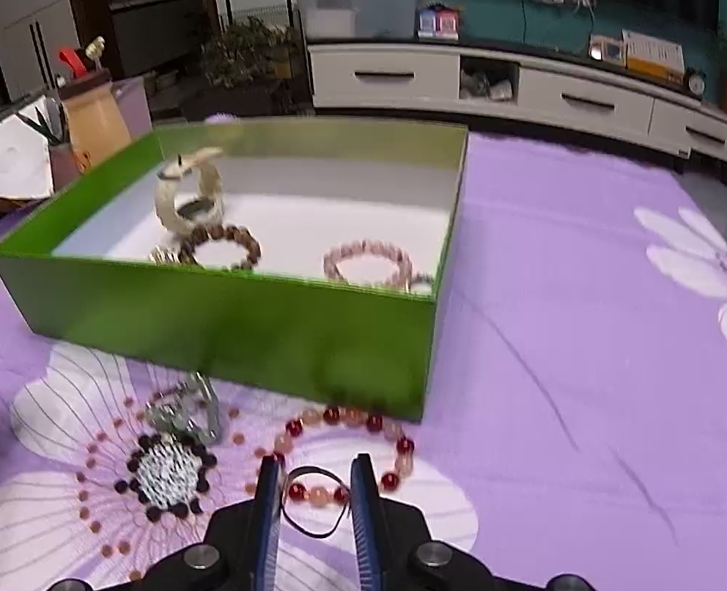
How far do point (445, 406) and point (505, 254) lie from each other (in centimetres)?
14.5

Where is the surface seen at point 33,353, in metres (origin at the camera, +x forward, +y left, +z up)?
(0.245, 0.223, -0.032)

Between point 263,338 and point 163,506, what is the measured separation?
0.088m

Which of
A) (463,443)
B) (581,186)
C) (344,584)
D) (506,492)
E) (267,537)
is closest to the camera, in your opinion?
(267,537)

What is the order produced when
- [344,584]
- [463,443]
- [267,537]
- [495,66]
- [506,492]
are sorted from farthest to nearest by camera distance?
[495,66], [463,443], [506,492], [344,584], [267,537]

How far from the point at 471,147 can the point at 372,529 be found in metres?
0.469

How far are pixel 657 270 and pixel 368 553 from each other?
1.087 feet

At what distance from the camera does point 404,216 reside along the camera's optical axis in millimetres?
348

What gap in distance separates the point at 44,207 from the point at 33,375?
0.120 m

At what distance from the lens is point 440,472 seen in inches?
7.22

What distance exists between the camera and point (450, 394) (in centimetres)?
21.7

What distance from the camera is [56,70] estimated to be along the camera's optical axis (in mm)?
2064

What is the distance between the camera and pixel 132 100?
0.514 meters

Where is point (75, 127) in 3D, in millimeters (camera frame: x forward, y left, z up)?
(393, 303, 195)

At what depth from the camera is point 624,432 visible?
19.3 centimetres

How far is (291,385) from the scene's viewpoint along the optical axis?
0.210 metres

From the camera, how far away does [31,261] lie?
205mm

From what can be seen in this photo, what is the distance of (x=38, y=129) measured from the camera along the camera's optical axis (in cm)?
38.5

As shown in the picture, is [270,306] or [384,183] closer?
[270,306]

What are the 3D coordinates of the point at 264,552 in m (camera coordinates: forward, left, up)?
(0.071, 0.017, -0.047)

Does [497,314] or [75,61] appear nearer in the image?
[497,314]

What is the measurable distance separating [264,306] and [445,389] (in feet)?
0.326
